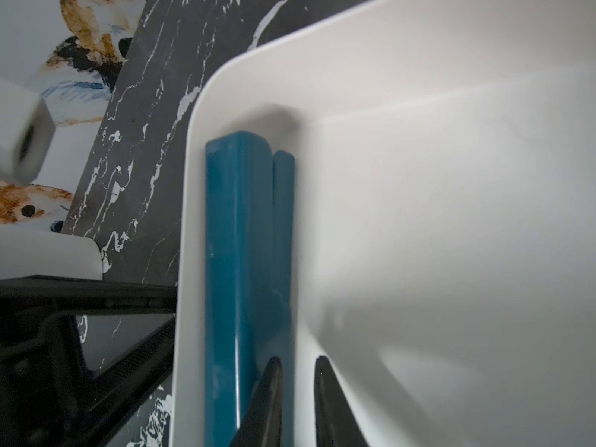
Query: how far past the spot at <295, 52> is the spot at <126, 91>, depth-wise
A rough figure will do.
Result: About 145 millimetres
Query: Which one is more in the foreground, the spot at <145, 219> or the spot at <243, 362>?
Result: The spot at <243, 362>
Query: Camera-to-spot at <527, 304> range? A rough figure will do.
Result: About 75 millimetres
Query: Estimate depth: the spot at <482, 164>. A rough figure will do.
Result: About 82 millimetres
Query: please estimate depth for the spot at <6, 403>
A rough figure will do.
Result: About 71 millimetres
